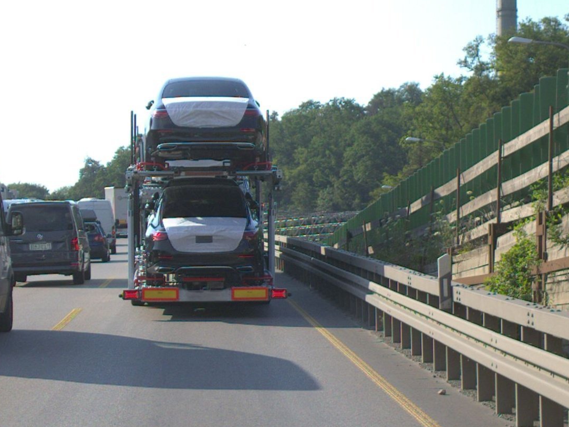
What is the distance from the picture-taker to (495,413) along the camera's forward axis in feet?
49.0

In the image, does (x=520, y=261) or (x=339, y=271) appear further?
(x=339, y=271)

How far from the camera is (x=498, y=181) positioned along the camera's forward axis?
2431cm

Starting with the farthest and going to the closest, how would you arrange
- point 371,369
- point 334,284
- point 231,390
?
point 334,284, point 371,369, point 231,390

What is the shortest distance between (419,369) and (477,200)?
7986 millimetres

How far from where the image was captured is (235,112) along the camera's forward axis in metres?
27.0

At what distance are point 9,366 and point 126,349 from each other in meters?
2.79

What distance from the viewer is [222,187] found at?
29.5 m

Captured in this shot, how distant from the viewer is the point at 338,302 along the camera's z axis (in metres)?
32.1

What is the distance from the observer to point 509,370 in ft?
46.9

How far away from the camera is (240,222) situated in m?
27.2

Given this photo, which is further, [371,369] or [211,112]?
[211,112]

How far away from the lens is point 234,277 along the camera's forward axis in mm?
28701

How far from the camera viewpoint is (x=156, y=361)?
19.9 metres

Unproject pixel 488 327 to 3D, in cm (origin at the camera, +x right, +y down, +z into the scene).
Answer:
(175, 97, 1552)

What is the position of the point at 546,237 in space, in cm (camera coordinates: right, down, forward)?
(266, 25, 1838)

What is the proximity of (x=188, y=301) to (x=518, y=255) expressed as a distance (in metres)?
9.26

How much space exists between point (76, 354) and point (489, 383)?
230 inches

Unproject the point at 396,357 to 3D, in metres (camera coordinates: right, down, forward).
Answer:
(1.26, 1.62, 20.39)

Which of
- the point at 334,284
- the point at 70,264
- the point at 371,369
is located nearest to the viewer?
the point at 371,369

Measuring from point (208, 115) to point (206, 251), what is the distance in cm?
201

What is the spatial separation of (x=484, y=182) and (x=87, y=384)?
9.84 metres
